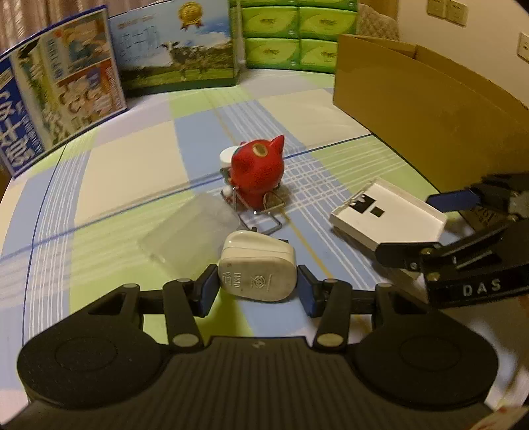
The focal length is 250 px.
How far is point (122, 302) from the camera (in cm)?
8.3
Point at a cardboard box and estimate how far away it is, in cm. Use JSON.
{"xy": [460, 129], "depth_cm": 17.8}
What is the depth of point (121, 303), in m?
0.083
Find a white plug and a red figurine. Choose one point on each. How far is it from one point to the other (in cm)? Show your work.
White plug: pixel (256, 265), depth: about 13.9 cm
Red figurine: pixel (258, 166), depth: about 18.5 cm
Difference across the image: about 6.4 cm
Depth difference = 18.5 - 13.9 = 4.6 cm
Straight-line distance = sqrt(difference across the image^2 + depth difference^2) = sqrt(6.4^2 + 4.6^2) = 7.9 cm
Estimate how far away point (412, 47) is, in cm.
33.0
